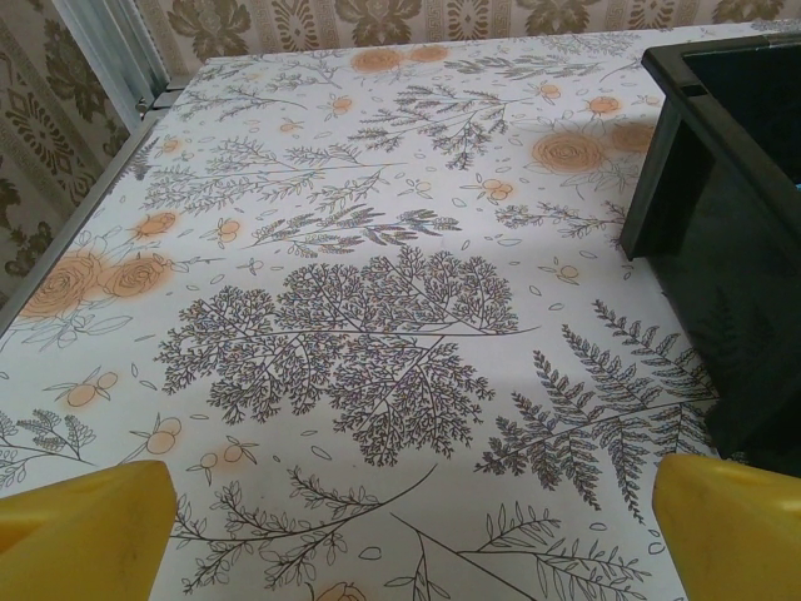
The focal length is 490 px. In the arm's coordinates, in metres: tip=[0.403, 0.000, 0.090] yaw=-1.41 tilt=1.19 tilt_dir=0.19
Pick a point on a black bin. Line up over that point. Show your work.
Black bin: pixel (714, 219)
Spot straight below the gripper: (435, 576)
Offset right in the picture ~ 0.101 m
Offset up in the picture ~ 0.091 m
Picture right, in the arm's axes = (cos(yaw), sin(yaw)) = (cos(-1.41), sin(-1.41)) = (0.160, -0.987)
Picture up, in the arm's axes = (-sin(yaw), cos(yaw)) = (0.987, 0.160)
Move = offset right * picture right + offset up * picture up = 0.101 * (0.160, -0.987) + 0.091 * (0.987, 0.160) = (0.106, -0.085) m
New position = tip + move = (0.403, 0.000) + (0.106, -0.085) = (0.509, -0.085) m
Length of the move = sqrt(0.106**2 + (-0.085)**2) = 0.136 m
Already lined up (within 0.02 m)? 0.136 >= 0.02, so no
